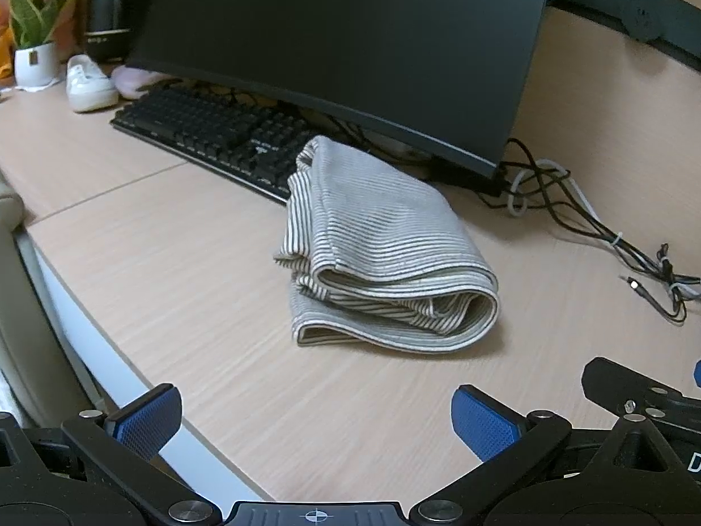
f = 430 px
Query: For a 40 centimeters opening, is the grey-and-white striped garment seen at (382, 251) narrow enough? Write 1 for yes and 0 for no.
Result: 1
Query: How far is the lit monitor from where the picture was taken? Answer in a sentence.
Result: The camera can't see the lit monitor from here.
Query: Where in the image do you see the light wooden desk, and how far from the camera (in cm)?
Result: (200, 297), 34.1 centimeters
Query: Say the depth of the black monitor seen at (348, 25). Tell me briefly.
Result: Depth: 41.5 centimeters.
